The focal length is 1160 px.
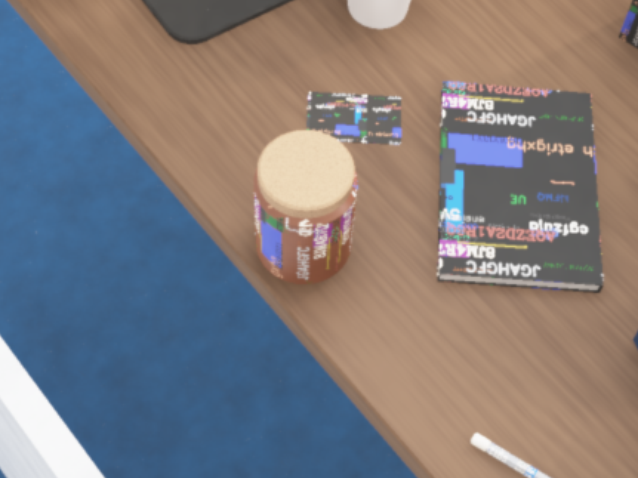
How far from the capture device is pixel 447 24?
1114mm

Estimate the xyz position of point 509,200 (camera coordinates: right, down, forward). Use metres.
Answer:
(0.166, -0.033, 0.997)

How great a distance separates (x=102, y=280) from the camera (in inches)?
80.15

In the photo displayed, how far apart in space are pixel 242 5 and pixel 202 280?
0.989 m

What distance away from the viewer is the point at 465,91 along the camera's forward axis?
105.6cm

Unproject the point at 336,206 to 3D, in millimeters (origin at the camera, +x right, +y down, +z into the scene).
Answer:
(14, -25, 876)

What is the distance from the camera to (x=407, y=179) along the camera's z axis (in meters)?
1.022

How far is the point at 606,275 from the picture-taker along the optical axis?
3.206 ft

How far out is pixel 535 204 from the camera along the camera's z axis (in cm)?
99.5

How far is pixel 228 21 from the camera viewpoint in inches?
43.09

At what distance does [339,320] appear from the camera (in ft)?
3.118

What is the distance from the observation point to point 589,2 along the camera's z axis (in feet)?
3.723

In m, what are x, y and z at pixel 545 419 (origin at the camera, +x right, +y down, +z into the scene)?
(0.180, 0.144, 0.910)
